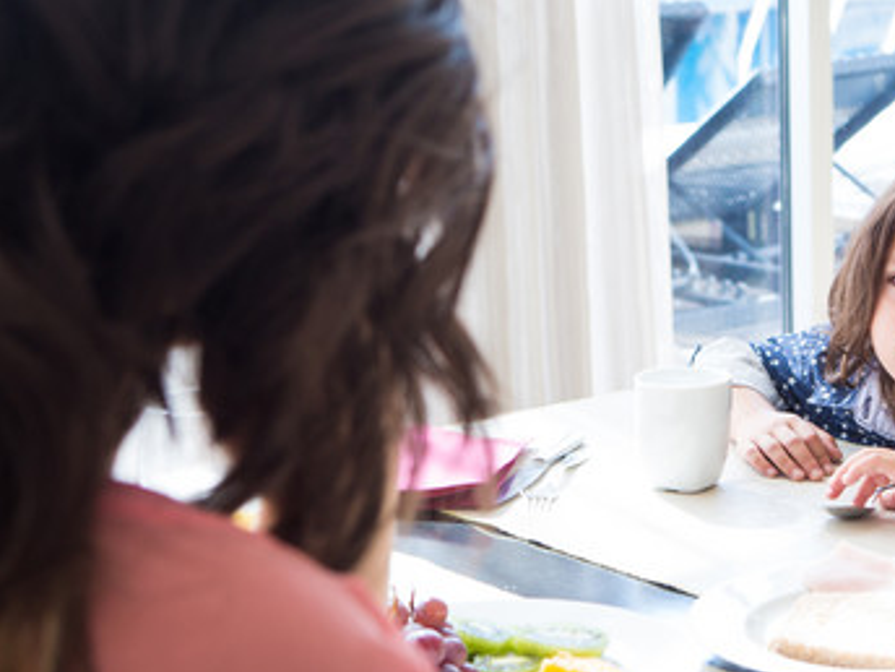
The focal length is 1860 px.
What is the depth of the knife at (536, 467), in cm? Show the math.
Edge pixels: (497, 501), (580, 438)
True size across the view ≈ 9.1 cm
Size in the image = √((580 - 497)² + (501 - 438)²) = 104 px
Distance = focal length · true size / size in the image = 1860 · 9.1 / 104 = 162.8 cm
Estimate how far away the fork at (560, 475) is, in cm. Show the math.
Edge pixels: (588, 450), (528, 511)
True size across the view ≈ 7.3 cm
Size in the image = √((588 - 528)² + (511 - 450)²) = 86 px
Distance = focal length · true size / size in the image = 1860 · 7.3 / 86 = 157.9 cm
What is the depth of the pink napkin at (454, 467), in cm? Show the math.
Edge pixels: (403, 453), (523, 453)
True size across the view ≈ 10.2 cm
Size in the image = 523 - 403 = 120 px
Distance = focal length · true size / size in the image = 1860 · 10.2 / 120 = 158.1 cm
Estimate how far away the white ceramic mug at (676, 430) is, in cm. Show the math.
Edge pixels: (681, 365), (681, 493)
True size across the view ≈ 10.7 cm
Size in the image = 493 - 365 = 128 px
Distance = focal length · true size / size in the image = 1860 · 10.7 / 128 = 155.5 cm
